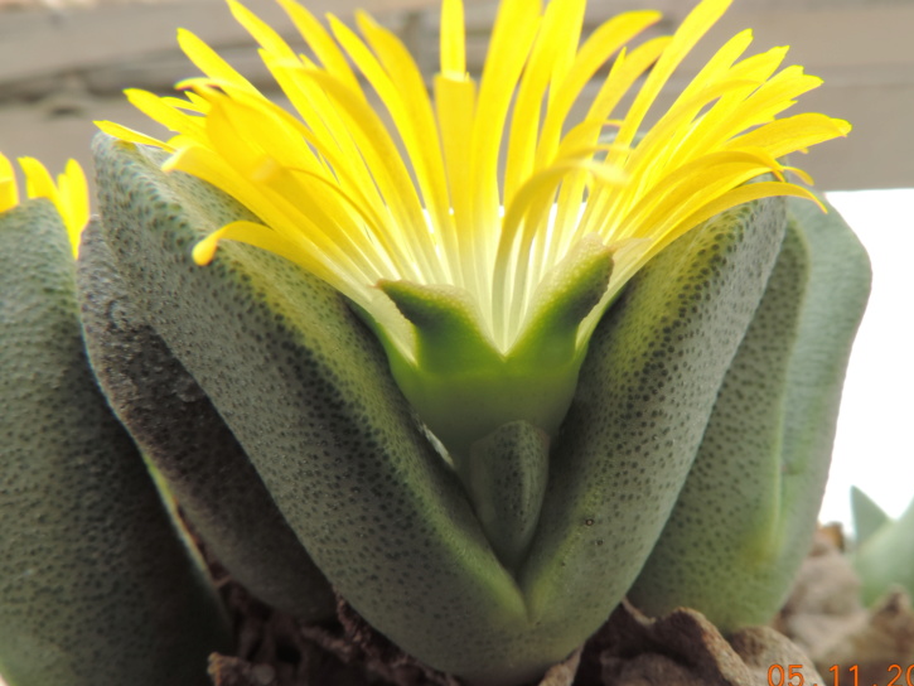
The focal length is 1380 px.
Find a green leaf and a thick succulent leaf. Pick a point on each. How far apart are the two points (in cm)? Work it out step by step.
Green leaf: at (643, 415), depth ≈ 8.9 cm
Thick succulent leaf: at (319, 421), depth ≈ 8.3 cm
Gap across the image ≈ 2.0 cm
Depth gap = 8.9 - 8.3 = 0.6 cm
Total distance = √(gap across the image² + depth gap²) = √(2.0² + 0.6²) = 2.1 cm
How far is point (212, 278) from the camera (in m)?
0.082
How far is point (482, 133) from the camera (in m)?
0.080
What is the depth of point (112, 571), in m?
0.099
